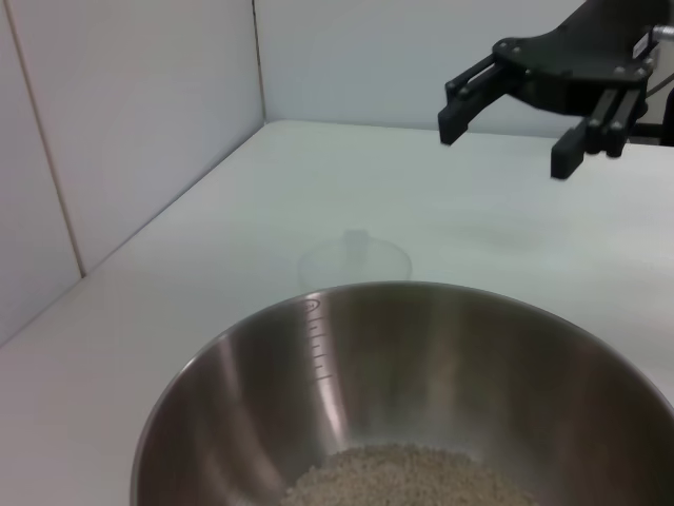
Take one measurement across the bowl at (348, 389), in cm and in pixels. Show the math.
Real size ≈ 21.9 cm
Edge pixels: (163, 393), (659, 393)
Size in the image = 659 − 163 = 496 px
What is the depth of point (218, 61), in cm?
71.7
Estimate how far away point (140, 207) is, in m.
0.611
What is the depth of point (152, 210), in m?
0.630
